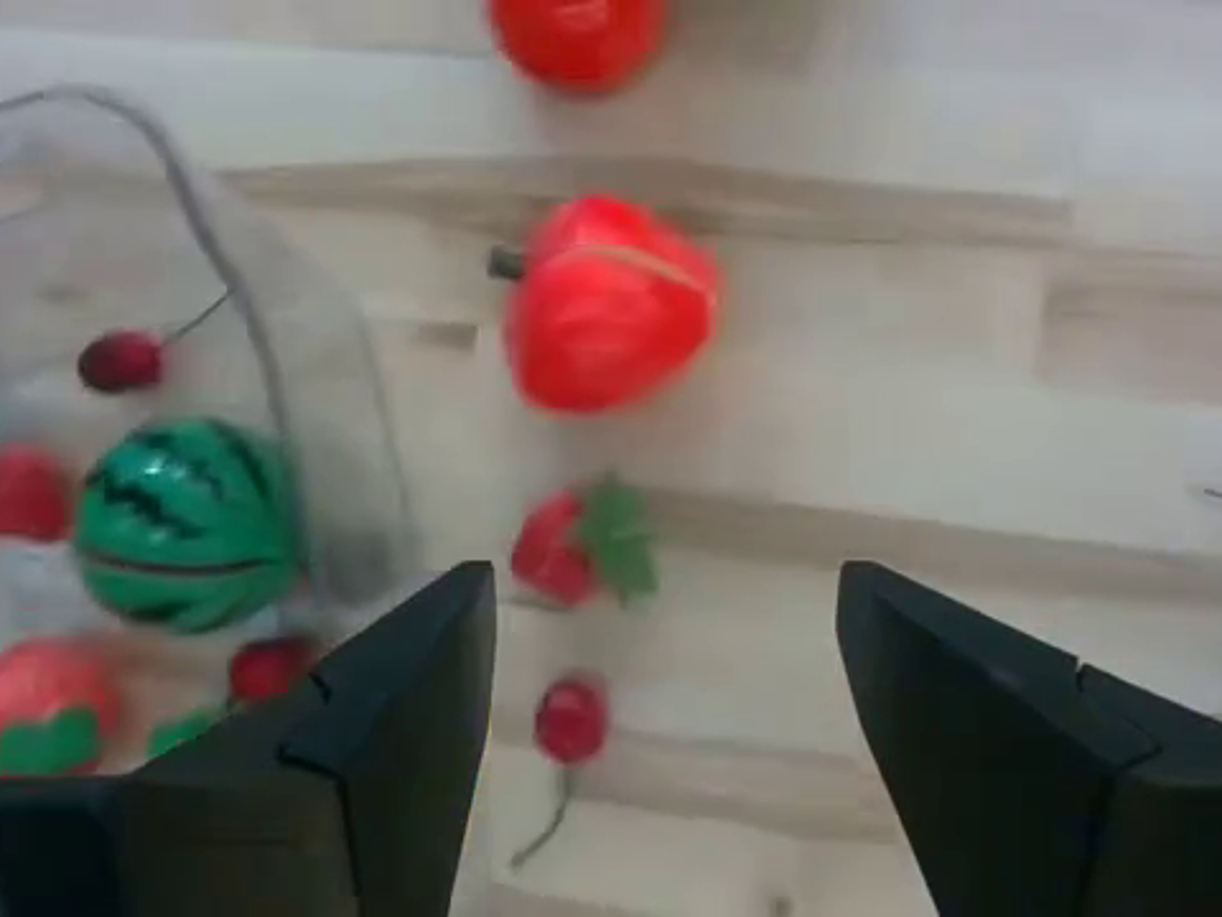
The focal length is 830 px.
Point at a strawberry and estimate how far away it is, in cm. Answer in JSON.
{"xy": [581, 538], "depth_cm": 23.8}
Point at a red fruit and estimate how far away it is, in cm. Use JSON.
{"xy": [11, 500], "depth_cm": 26.1}
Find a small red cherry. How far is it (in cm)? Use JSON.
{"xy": [118, 365], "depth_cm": 26.7}
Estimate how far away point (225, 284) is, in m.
0.28
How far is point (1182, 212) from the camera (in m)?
0.24
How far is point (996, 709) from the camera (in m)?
0.07
